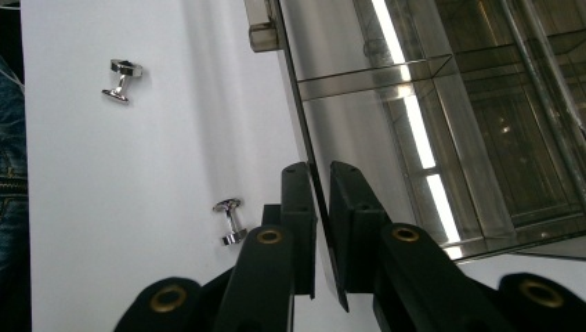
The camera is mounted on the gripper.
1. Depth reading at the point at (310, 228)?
~75 mm.
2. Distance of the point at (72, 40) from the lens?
~199 mm.
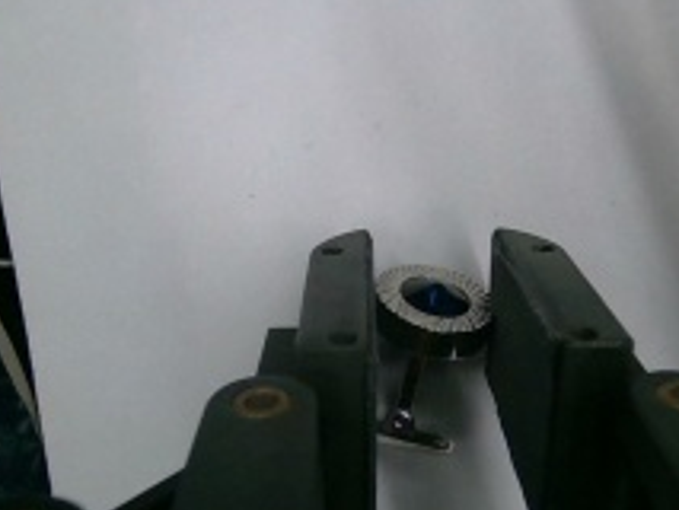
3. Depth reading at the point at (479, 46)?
~119 mm.
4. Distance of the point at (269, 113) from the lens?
~121 mm.
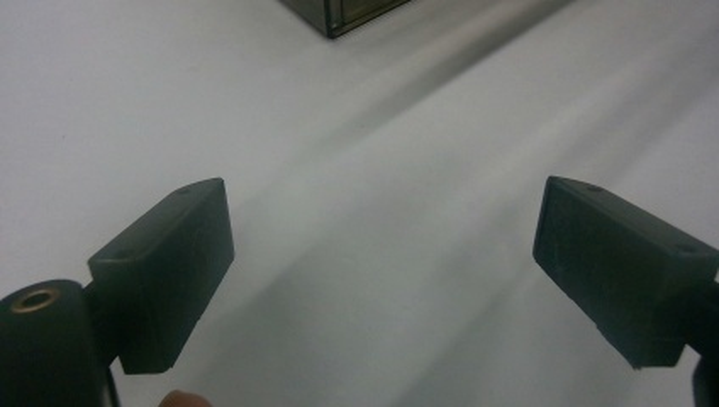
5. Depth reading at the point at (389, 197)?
~126 mm.
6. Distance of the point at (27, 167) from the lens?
~131 mm.
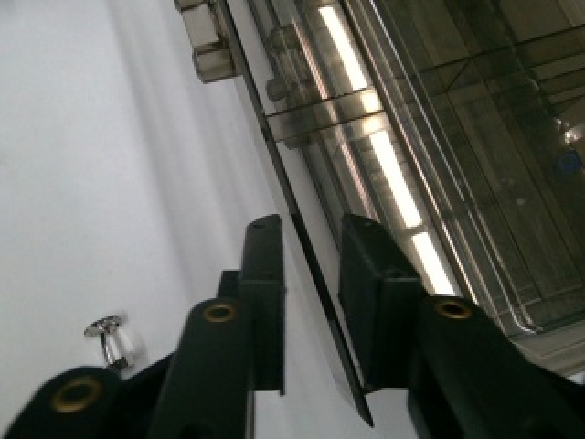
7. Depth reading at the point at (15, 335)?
~177 mm.
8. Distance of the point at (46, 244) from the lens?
~186 mm.
